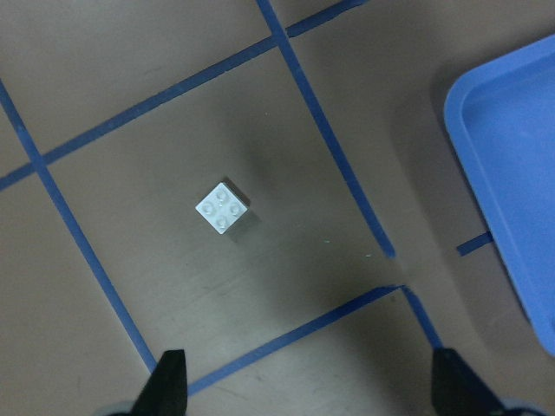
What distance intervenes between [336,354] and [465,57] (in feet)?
0.91

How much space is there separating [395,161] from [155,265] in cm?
22.6

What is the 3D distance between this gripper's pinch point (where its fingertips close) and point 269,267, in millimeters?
192

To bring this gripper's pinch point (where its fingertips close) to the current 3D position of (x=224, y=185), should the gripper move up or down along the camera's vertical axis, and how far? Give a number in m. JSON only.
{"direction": "up", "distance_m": 0.077}

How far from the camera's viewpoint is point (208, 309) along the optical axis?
1.162 feet

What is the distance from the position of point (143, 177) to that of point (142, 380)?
0.596 ft

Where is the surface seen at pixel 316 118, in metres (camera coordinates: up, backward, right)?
(0.076, -0.341, 0.030)

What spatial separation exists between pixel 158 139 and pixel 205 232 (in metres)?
0.09

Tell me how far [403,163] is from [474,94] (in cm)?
7.8

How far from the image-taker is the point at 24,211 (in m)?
0.35

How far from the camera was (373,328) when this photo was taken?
35.6 centimetres

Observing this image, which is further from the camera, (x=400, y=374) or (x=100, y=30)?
(x=400, y=374)

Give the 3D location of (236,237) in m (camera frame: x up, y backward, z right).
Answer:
(-0.027, -0.349, -0.039)

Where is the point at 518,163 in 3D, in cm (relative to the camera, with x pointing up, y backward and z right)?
(3.7, -34.0, 20.1)

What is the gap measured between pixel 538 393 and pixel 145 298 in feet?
1.19

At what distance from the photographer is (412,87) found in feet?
1.11

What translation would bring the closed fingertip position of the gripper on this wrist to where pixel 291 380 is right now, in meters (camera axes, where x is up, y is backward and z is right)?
(-0.097, -0.199, -0.002)

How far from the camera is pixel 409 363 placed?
35.9 centimetres

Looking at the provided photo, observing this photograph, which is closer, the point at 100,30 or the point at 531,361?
the point at 100,30

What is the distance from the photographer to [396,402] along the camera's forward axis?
1.185 ft

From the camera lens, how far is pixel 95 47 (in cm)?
33.5

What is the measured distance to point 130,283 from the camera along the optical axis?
35.2 centimetres

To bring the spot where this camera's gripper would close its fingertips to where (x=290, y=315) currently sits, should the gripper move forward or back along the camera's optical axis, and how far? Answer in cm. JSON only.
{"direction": "forward", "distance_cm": 19.4}

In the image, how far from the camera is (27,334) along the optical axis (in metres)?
0.35
